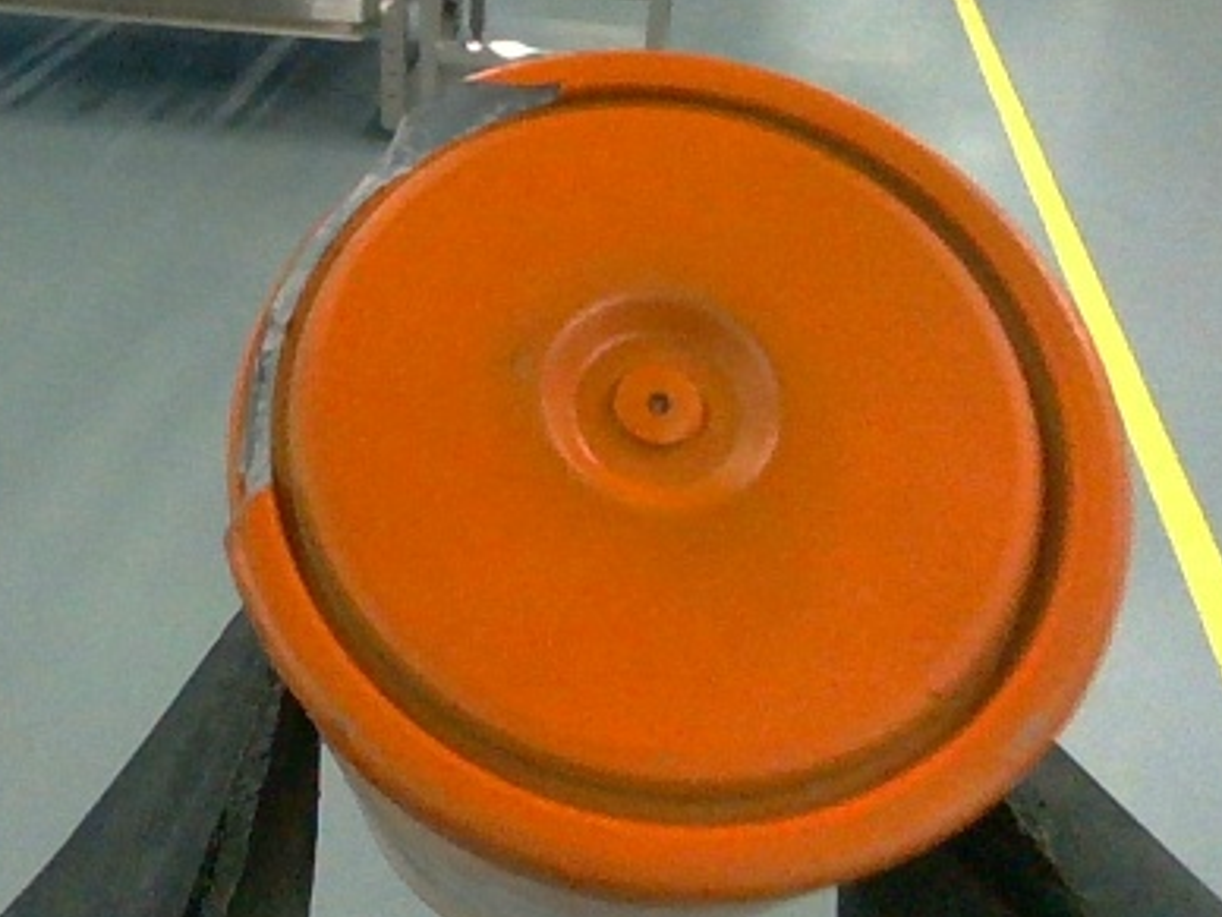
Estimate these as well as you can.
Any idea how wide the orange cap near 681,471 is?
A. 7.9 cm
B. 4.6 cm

B

